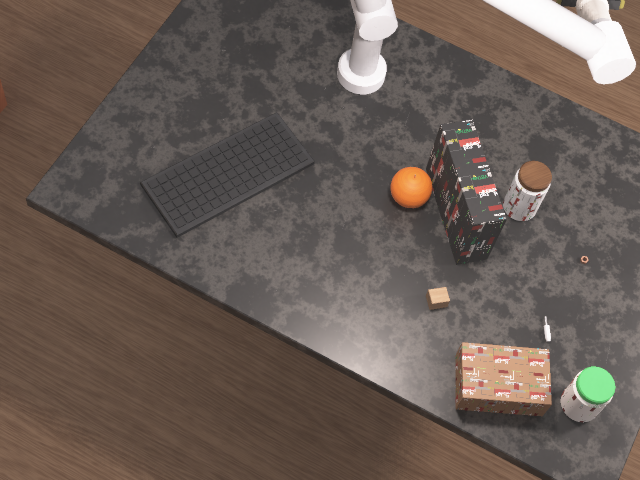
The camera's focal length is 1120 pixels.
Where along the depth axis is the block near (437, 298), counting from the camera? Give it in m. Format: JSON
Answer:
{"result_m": 1.98}
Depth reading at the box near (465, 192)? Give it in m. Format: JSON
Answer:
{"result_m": 1.94}
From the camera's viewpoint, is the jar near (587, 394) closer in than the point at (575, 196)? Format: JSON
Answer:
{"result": true}
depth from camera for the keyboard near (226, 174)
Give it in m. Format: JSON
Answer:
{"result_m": 2.08}
